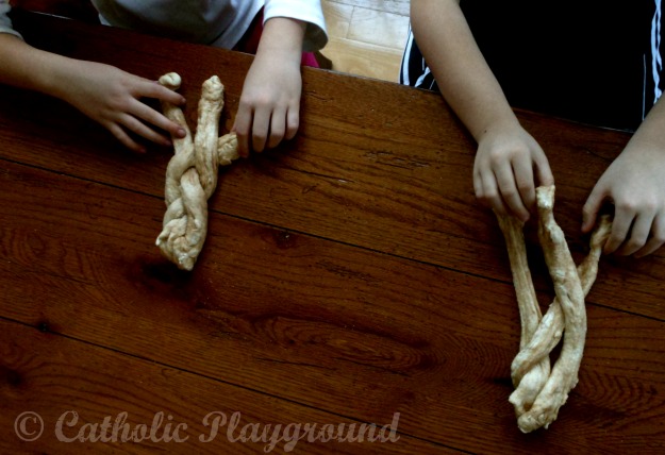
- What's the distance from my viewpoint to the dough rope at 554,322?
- The camera is 68.0 centimeters from the dough rope at 554,322.
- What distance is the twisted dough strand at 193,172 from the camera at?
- Its depth is about 74.6 centimeters.
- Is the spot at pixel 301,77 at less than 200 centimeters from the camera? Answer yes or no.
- Yes.
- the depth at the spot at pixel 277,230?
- I'd estimate 74.8 centimeters.
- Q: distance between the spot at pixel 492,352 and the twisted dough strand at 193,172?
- Close to 35.5 centimeters.
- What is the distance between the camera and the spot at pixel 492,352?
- Its depth is about 70.4 centimeters.
